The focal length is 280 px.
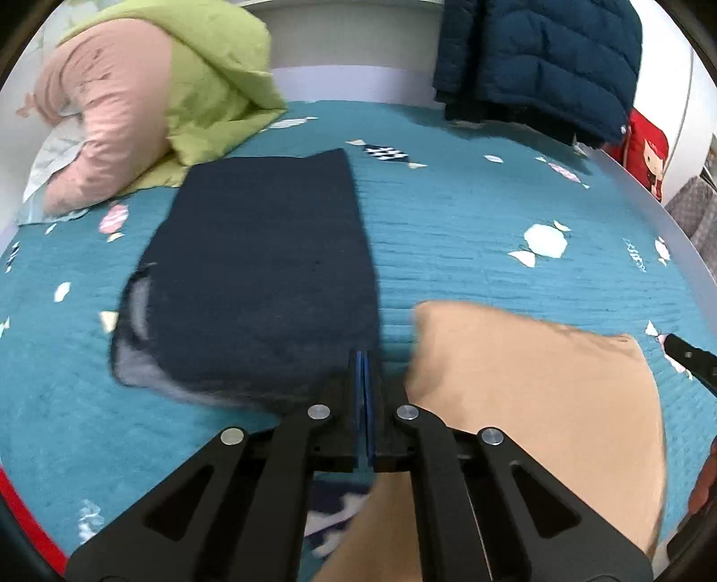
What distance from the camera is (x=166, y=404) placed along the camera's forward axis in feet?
0.570

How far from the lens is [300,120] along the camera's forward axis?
0.622m

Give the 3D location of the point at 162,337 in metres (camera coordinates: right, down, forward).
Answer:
(-0.170, 0.042, 0.192)

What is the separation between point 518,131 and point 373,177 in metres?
0.725

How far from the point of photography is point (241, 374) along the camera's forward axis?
15.8 centimetres

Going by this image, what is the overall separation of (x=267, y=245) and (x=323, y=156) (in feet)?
0.542

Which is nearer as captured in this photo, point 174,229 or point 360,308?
point 360,308

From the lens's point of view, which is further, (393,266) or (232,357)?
(393,266)

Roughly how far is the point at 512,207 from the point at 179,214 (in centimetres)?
47.4

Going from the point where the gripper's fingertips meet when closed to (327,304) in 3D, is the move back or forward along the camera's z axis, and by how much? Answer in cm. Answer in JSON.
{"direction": "forward", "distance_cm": 6.9}

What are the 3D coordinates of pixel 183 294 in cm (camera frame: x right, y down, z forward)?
(-15.5, 0.6, 20.8)

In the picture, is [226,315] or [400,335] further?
[400,335]

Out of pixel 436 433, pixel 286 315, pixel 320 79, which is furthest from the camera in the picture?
pixel 320 79

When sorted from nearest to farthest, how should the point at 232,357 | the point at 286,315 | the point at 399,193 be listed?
the point at 232,357 < the point at 286,315 < the point at 399,193

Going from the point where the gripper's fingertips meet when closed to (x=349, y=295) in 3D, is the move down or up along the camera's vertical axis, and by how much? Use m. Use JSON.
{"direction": "up", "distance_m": 0.029}

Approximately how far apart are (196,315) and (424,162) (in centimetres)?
44.7

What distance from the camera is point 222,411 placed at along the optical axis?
179mm

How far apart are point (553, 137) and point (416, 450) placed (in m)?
0.931

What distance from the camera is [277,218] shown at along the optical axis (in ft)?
0.846

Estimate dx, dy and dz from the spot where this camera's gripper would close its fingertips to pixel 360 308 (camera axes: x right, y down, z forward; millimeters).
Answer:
(1, -20, 73)

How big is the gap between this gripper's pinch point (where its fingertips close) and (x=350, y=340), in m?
0.049

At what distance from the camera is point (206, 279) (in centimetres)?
21.4

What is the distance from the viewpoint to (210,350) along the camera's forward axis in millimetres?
172

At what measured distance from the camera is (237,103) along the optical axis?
0.480 m

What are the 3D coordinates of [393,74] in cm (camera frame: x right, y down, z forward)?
(11.1, -69.5, 69.4)

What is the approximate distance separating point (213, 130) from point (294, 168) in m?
0.311

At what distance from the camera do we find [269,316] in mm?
188
